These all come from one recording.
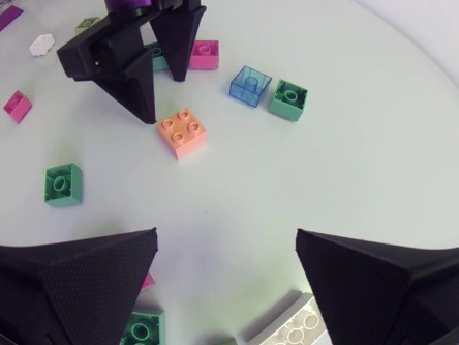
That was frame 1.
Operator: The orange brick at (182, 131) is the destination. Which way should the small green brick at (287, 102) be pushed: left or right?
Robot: Left.
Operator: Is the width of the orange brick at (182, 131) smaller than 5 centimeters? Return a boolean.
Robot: True
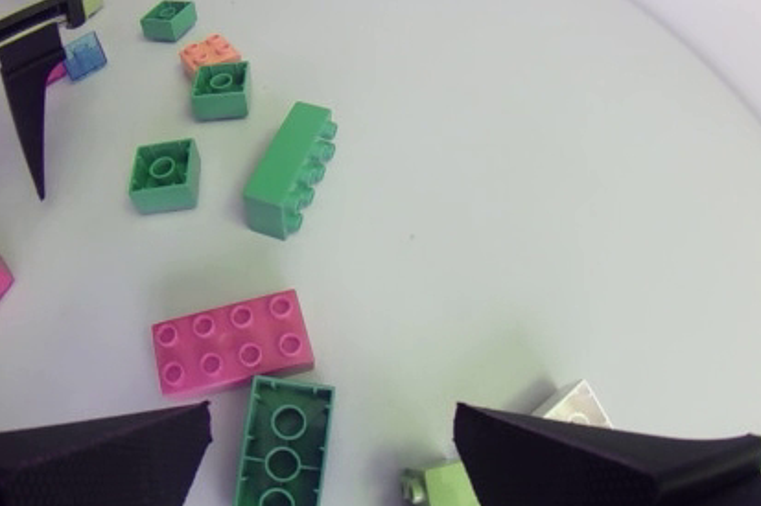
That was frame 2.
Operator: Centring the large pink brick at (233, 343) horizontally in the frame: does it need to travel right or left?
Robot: Right.
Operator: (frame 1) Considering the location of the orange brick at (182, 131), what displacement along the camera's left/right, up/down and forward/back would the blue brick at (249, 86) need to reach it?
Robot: Left 5.9 centimeters, down 4.9 centimeters, back 2.5 centimeters.
